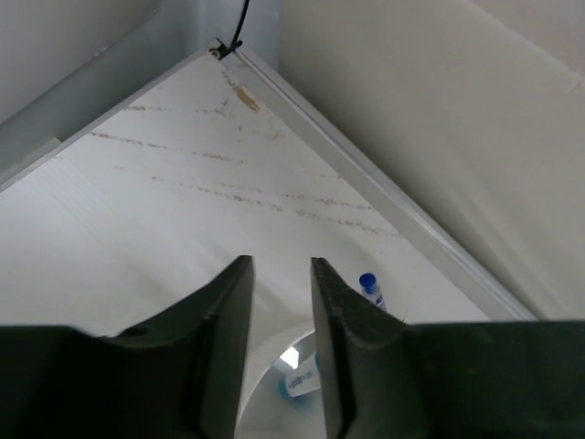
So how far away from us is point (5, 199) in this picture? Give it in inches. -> The camera is 9.8 in from point (5, 199).
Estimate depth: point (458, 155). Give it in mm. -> Point (458, 155) sits about 304 mm away.
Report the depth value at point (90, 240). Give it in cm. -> Roughly 25.6 cm.
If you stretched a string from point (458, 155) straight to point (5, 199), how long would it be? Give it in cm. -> I get 35.0 cm.
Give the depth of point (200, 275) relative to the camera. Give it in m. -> Looks like 0.272 m.
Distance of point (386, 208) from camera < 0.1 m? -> no
